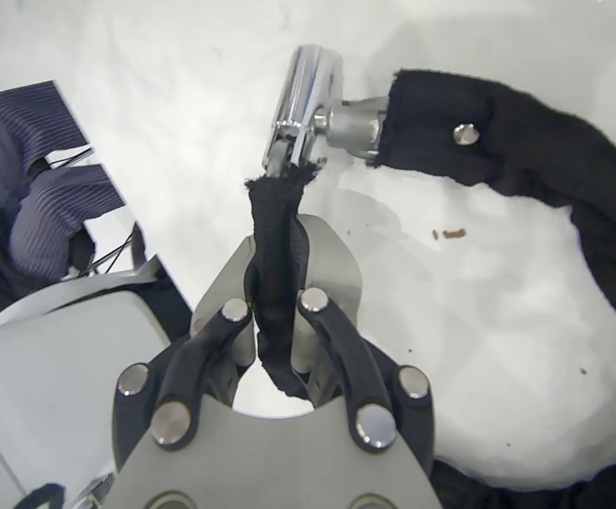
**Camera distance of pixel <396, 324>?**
5.7 inches

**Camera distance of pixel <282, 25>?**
4.3 inches

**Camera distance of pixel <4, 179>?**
26.8 inches

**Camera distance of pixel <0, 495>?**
7.1 inches

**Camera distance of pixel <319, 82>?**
3.7 inches

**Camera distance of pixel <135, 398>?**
2.5 inches

